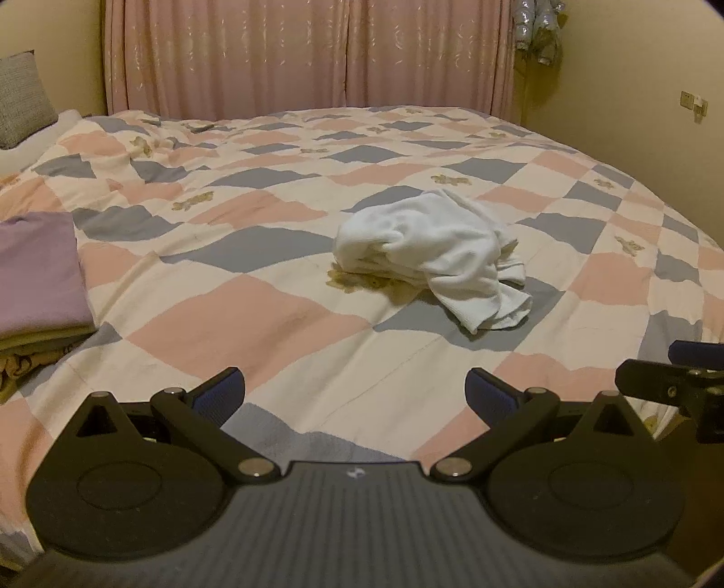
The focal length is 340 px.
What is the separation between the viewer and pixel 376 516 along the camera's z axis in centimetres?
4.6

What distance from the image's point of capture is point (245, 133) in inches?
37.79

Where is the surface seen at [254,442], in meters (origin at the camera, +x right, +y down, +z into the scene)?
(-0.066, 0.103, 0.199)

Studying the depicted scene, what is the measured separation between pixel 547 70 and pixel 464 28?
716mm

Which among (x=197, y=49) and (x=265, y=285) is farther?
(x=197, y=49)

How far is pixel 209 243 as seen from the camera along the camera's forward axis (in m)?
0.399

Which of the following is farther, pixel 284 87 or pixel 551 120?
pixel 551 120

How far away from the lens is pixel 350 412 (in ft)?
0.721

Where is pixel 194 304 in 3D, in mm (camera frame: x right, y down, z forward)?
(-147, 16, 286)

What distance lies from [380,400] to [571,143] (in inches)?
95.37

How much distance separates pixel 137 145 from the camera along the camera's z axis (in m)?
0.640

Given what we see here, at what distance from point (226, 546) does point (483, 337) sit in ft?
0.947

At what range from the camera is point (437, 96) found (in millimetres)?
1885

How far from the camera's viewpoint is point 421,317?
0.311 meters

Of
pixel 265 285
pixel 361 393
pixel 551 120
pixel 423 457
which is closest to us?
pixel 423 457

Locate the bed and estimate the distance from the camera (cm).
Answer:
[271,325], 27.9 cm

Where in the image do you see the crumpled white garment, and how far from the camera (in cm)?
(429, 255), 31.4 cm

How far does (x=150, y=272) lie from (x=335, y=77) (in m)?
1.811

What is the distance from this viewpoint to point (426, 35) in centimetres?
160.5
